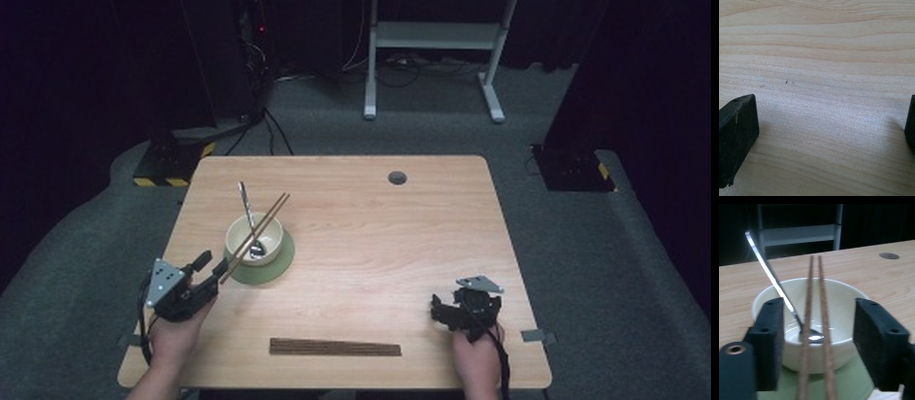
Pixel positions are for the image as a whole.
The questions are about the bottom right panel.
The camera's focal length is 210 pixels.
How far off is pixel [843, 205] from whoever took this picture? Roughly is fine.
2.0m
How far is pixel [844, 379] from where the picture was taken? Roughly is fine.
0.2m
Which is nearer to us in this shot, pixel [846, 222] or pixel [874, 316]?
pixel [874, 316]
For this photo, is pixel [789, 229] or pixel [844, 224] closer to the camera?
pixel [789, 229]
